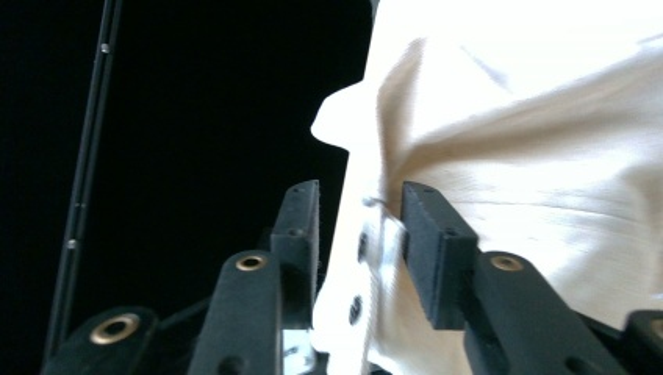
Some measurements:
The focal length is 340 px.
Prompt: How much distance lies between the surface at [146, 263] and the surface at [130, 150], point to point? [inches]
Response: 13.5 inches

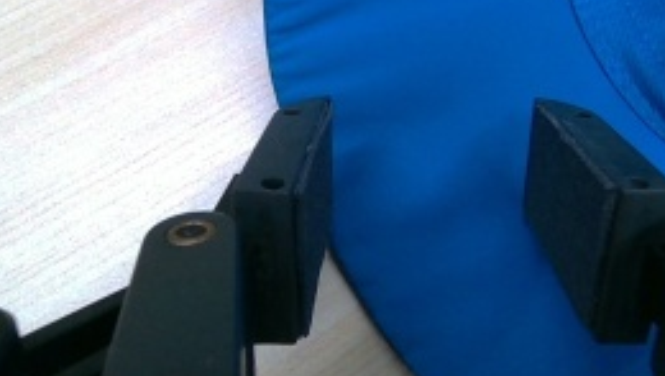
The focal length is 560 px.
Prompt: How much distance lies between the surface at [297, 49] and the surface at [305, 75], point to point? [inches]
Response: 0.3 inches

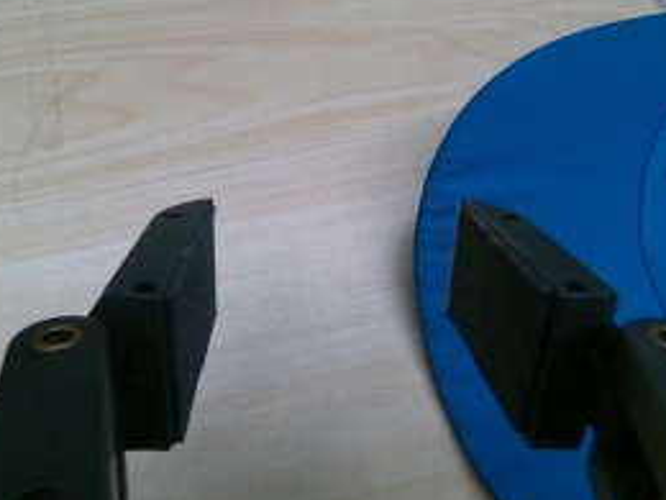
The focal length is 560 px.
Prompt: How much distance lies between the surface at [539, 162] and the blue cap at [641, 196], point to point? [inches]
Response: 1.4 inches

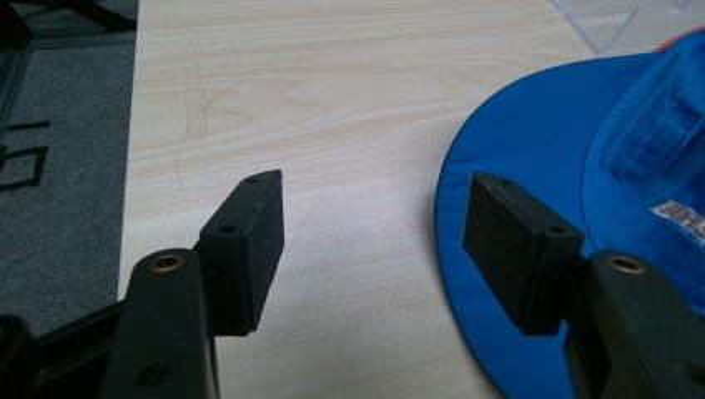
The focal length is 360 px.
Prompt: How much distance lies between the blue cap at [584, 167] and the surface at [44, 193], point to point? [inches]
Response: 43.1 inches

